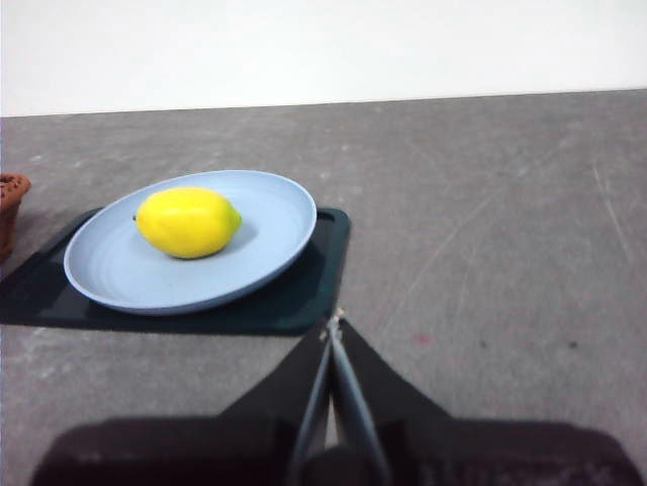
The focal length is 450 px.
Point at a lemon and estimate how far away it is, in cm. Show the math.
Pixel: (189, 222)
Edges: (135, 222), (240, 222)
Span in the image = 240 - 135 = 105 px
Real span ≈ 7.8 cm
Distance = focal length * real span / span in the image = 450 * 7.8 / 105 = 33.4 cm
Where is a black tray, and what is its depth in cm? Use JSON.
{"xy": [294, 294], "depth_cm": 32.8}
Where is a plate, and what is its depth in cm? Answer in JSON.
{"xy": [274, 244], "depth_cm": 37.5}
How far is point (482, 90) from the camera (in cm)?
70.2
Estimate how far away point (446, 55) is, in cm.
68.1
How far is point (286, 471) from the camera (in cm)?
6.8
